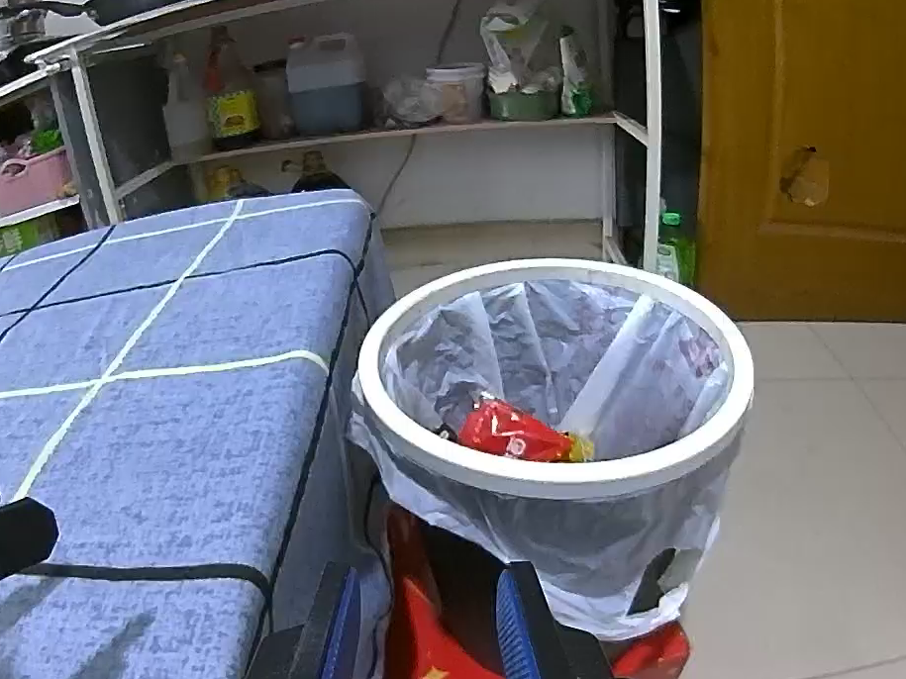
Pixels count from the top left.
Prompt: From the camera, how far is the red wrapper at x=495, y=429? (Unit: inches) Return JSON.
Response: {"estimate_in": 16.7}

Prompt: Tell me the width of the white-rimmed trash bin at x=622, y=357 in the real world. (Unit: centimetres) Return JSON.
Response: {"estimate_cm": 23.0}

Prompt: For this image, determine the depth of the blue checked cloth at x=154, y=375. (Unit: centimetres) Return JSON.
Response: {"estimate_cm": 34.1}

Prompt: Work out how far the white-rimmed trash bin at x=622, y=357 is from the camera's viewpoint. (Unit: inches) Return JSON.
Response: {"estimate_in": 17.2}

